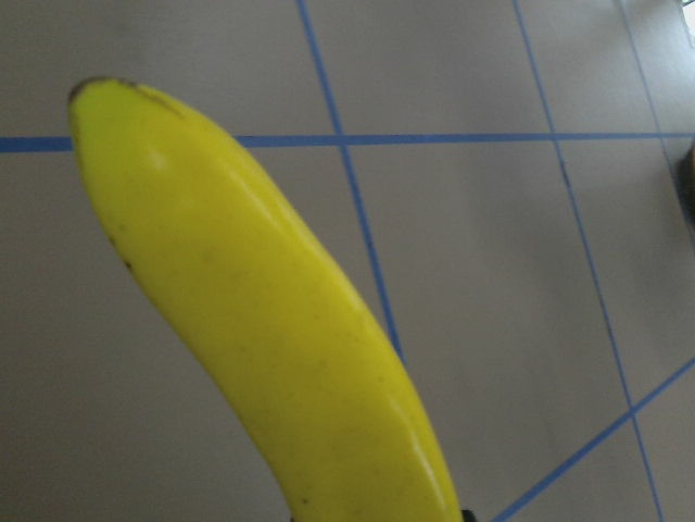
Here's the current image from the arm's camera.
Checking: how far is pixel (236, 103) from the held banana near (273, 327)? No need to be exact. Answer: ~35 centimeters
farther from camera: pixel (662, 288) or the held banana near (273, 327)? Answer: pixel (662, 288)
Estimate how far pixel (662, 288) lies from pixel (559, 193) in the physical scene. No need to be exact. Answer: ~31 centimeters
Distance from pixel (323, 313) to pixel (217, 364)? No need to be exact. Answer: ~3 centimeters
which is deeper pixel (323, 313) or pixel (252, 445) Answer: pixel (252, 445)
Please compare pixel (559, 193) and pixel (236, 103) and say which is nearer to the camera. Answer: pixel (236, 103)
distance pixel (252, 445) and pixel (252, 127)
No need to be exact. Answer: ~25 centimeters
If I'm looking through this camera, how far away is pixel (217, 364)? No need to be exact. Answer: ~11 centimeters
